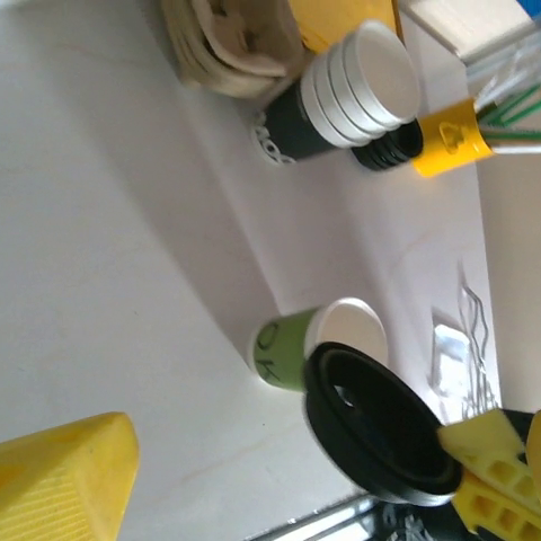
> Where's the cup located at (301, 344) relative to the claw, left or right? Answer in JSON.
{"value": "left"}
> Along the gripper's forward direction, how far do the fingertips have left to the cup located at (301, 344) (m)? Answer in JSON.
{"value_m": 0.222}
